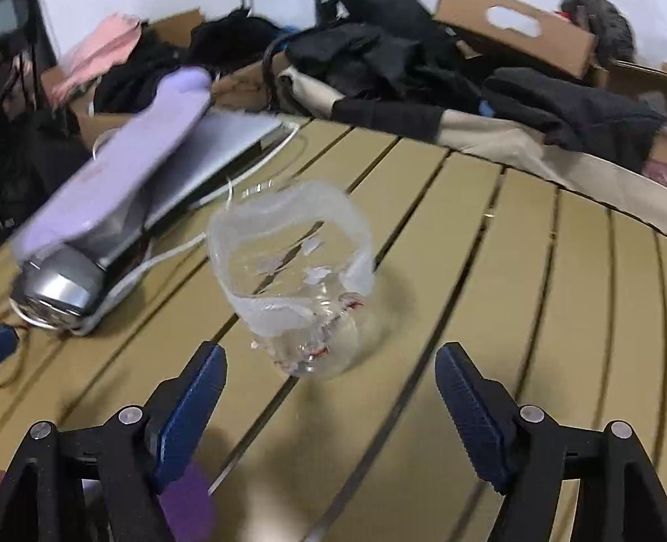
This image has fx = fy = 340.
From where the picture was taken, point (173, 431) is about 7.1 cm away.
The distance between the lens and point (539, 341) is 18.5 cm.
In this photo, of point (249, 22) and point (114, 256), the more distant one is point (249, 22).
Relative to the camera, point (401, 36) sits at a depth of 49.2 cm.
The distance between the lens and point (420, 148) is 33.3 cm.
